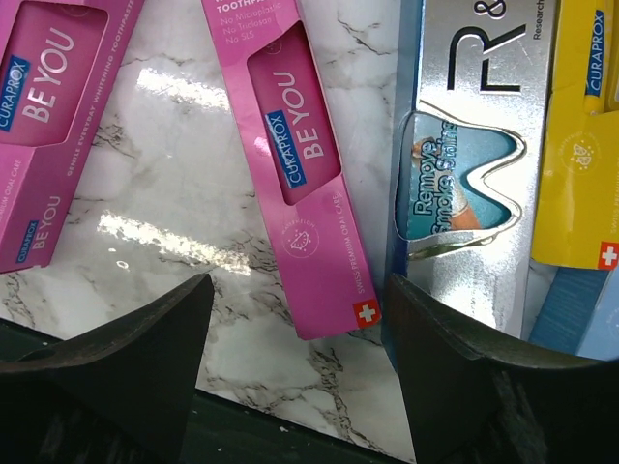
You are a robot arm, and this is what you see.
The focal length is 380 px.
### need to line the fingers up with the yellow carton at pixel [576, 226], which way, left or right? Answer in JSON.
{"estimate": "right"}

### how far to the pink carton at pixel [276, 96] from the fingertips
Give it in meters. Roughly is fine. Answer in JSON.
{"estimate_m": 0.08}

